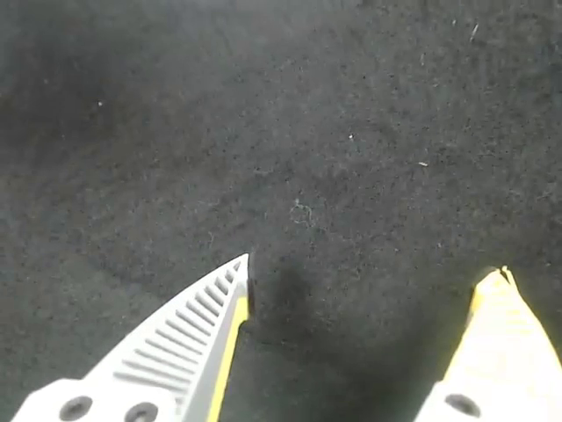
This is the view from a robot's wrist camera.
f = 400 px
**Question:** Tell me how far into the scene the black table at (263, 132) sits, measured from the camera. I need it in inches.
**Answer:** Approximately 5.6 in.

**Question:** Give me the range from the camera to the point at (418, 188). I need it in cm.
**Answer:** The depth is 14.3 cm.

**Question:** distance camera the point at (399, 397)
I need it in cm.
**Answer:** 14.1 cm, roughly.

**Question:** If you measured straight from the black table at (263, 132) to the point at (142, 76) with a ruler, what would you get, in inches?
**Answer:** They're about 1.9 in apart.

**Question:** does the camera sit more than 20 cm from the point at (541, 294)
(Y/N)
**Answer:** N

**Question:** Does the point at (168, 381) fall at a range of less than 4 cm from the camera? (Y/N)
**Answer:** N

